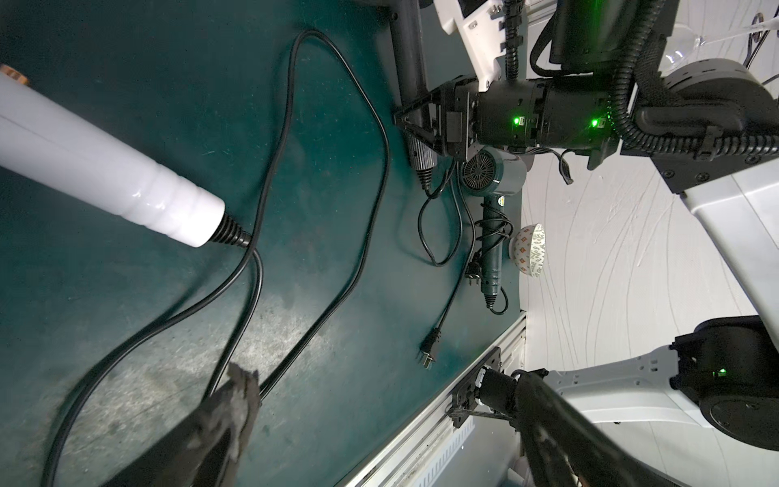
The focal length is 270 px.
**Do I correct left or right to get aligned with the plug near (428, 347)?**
My answer: right.

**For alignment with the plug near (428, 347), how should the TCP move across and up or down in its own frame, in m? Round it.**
It's 0.06 m right and 0.23 m down.

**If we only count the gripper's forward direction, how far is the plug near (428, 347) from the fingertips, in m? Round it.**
About 0.22 m, forward only.

